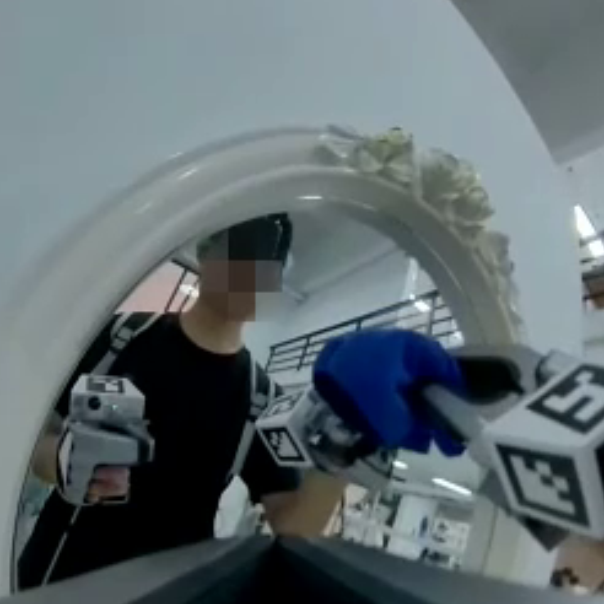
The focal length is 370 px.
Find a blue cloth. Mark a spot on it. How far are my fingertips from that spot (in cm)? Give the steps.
Where the fingertips would meet: at (289, 520), depth ≈ 11.0 cm
Blue cloth: at (371, 374), depth ≈ 28.3 cm
Forward = object depth - fingertip depth = 28.3 - 11.0 = 17.3 cm
Right of the fingertips ≈ 7.7 cm
Down from the fingertips ≈ -3.4 cm
Distance = √(forward² + right² + down²) = √(17.3² + 7.7² + (-3.4)²) = 19.2 cm
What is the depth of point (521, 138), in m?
0.580
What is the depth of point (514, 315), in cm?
35.2
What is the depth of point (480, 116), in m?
0.493
